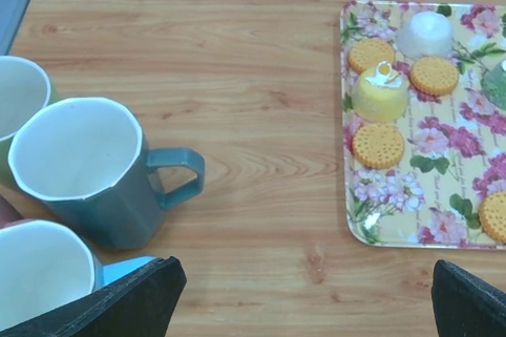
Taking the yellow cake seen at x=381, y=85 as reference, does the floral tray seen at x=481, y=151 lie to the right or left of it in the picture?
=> right
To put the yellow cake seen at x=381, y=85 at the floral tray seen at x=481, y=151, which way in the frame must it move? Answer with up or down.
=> down
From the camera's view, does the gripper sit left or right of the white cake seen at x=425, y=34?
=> left
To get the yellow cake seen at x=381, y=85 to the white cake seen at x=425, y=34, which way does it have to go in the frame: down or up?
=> up
